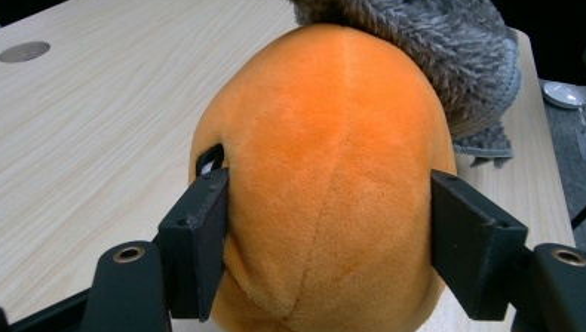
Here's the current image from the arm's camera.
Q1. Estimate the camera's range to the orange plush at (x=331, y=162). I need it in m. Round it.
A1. 0.08 m

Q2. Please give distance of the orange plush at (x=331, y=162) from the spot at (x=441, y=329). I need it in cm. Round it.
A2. 13 cm

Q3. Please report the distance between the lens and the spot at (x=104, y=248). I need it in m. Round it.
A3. 0.19 m

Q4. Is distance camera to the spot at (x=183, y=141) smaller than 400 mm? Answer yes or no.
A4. Yes

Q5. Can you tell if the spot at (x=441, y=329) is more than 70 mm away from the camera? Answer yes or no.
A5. Yes

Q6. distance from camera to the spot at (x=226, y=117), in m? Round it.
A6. 0.09 m

